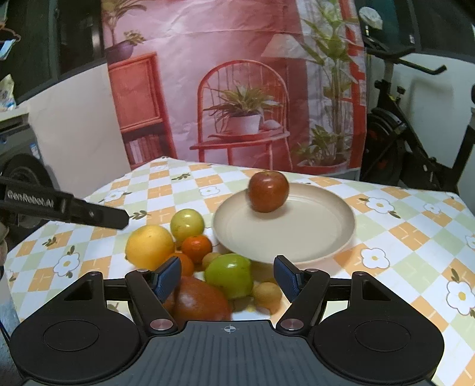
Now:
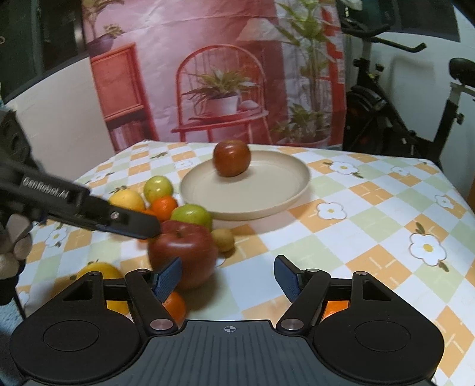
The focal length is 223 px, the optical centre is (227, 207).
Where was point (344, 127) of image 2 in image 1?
[363, 150]
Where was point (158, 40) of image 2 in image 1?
[181, 51]
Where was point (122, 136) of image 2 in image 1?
[138, 149]
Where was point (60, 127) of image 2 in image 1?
[73, 134]
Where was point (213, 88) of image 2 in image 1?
[235, 105]
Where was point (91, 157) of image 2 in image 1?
[104, 168]
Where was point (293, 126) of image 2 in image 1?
[313, 148]
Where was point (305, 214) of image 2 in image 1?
[349, 262]
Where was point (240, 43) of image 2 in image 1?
[265, 59]
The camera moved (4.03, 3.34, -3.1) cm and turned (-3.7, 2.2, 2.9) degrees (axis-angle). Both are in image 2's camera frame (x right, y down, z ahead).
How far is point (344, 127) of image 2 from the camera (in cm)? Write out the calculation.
Match in image 1: (363, 150)
Lens distortion: too large to triangulate
Estimated depth ≈ 112.7 cm
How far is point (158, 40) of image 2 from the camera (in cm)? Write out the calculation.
Match in image 1: (181, 51)
Lens distortion: too large to triangulate
Estimated depth ≈ 67.8 cm
